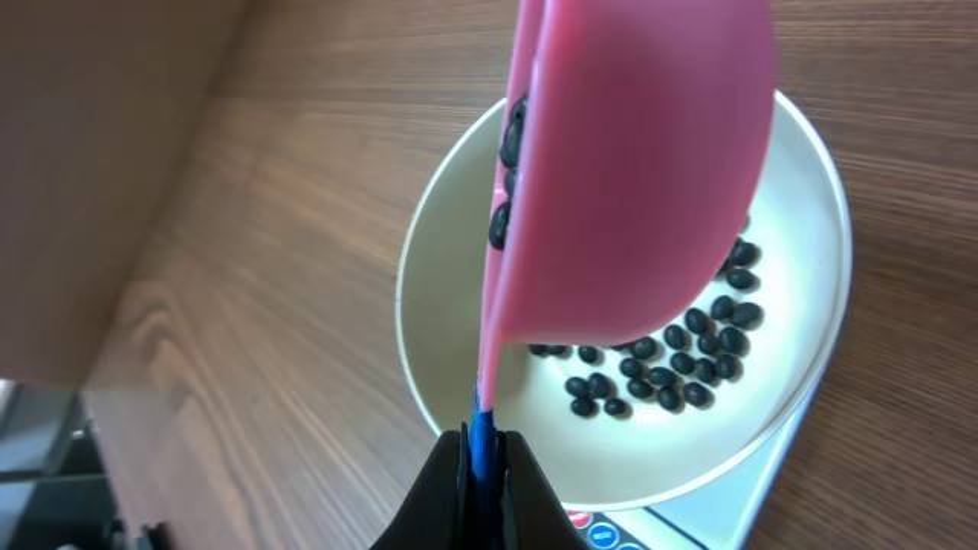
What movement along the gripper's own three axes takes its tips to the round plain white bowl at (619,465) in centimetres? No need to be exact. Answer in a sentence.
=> It's 5 centimetres right, 7 centimetres down and 7 centimetres forward.
